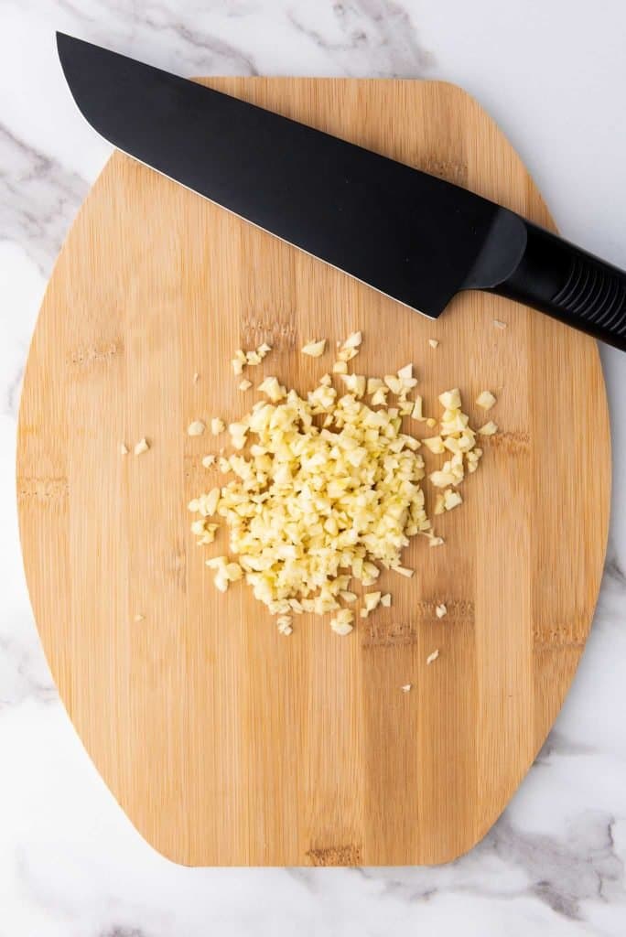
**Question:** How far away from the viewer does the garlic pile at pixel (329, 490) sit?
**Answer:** Around 41.3 cm.

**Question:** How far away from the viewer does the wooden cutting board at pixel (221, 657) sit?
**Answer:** Around 42.9 cm.

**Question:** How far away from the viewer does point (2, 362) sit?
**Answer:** Around 44.6 cm.

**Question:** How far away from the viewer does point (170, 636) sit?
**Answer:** Around 42.8 cm.

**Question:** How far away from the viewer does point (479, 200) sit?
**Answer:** Around 41.2 cm.

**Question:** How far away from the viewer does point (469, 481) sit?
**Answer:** Around 42.9 cm.

